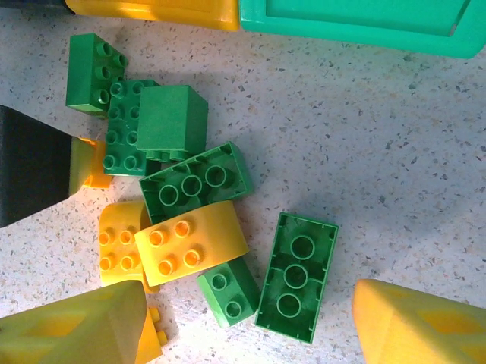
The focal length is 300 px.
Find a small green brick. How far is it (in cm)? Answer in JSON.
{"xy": [230, 290], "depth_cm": 16.0}
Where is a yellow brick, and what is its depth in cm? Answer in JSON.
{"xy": [194, 242], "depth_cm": 15.6}
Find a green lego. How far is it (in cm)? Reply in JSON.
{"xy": [292, 292], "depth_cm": 15.9}
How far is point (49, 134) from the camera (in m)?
0.152
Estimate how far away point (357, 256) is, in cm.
17.2
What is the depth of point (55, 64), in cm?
23.7
